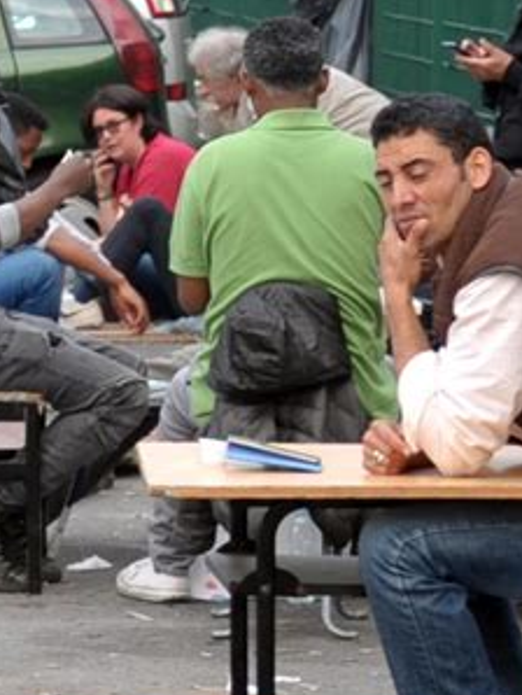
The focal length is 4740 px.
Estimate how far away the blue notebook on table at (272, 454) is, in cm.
928.4
